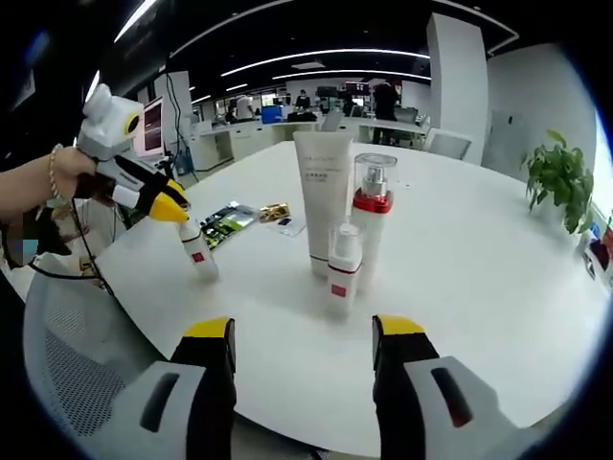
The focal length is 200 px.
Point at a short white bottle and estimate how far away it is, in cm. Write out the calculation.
Position in the image: (343, 256)
Endpoints: (327, 266), (359, 268)
Apparent span = √((359 - 327)² + (268 - 266)²) = 32 px
Real span ≈ 2.9 cm
Depth = focal length · real span / apparent span = 200 · 2.9 / 32 = 18.1 cm
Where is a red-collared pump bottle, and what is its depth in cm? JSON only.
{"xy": [375, 170], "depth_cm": 17.2}
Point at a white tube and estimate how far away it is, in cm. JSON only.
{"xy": [324, 162], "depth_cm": 19.5}
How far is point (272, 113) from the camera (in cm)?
259.0
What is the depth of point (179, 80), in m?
3.174
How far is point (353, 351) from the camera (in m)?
0.187
